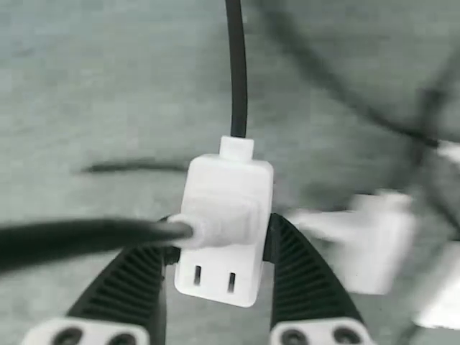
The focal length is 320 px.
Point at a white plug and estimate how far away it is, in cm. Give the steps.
Location: (371, 235)
Edge pixels: (349, 211), (369, 294)
Apparent size = sqrt((369 - 349)^2 + (294 - 211)^2) = 85 px
True size ≈ 4.6 cm
Distance = focal length * true size / apparent size = 320 * 4.6 / 85 = 17.3 cm
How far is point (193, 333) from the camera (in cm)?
23.2
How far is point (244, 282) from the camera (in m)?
0.122
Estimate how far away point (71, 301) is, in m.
0.229
